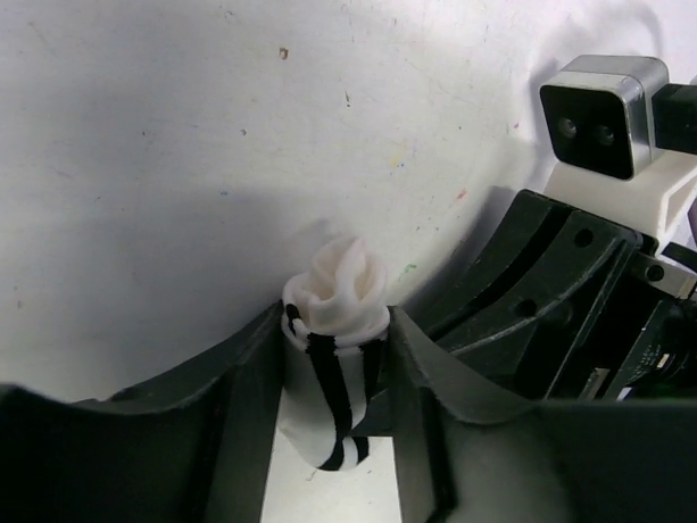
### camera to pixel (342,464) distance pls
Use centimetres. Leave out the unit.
16.3

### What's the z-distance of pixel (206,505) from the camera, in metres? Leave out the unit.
0.075

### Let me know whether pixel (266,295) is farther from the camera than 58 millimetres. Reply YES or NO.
YES.

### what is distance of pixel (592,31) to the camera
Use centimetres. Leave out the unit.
20.5

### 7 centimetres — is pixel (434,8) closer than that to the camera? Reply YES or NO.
NO.

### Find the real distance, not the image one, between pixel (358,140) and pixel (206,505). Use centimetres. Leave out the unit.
10.9

